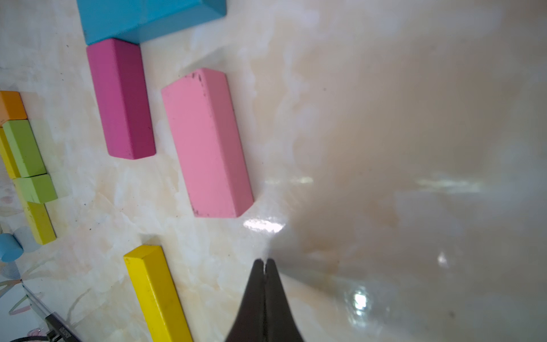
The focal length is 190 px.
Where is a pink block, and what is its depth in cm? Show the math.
Pixel: (207, 141)
Edge pixels: (176, 152), (240, 138)
Apparent size = sqrt((240 - 176)^2 + (152 - 138)^2) = 66 px
Physical size: about 3.0 cm
Depth = focal length * physical size / apparent size = 190 * 3.0 / 66 = 8.6 cm
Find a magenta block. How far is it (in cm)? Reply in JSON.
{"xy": [121, 97], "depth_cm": 10.3}
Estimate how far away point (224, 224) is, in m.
0.110
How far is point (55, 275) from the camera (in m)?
0.318
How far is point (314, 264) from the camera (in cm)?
8.9
